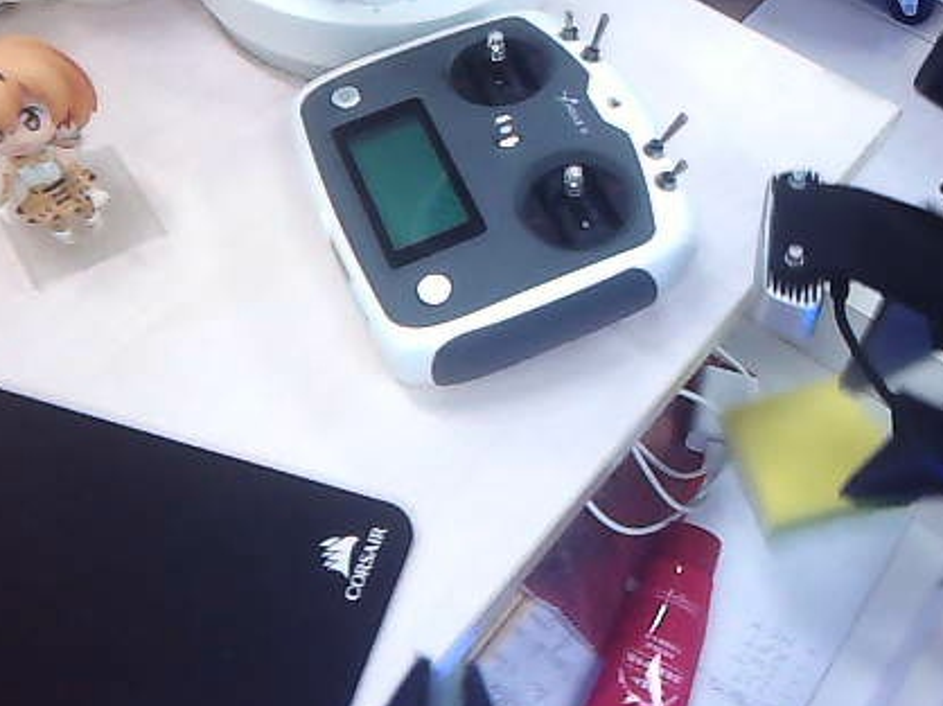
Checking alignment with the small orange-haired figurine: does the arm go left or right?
left
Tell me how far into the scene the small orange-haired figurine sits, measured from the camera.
0.407 m
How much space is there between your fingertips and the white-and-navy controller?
0.357 m
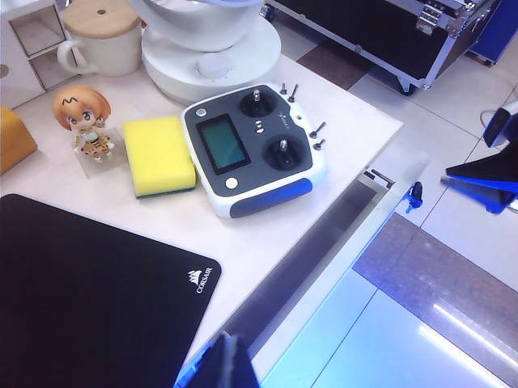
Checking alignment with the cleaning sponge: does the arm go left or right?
left
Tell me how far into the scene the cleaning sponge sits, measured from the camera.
0.429 m
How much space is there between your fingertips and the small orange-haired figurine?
0.383 m
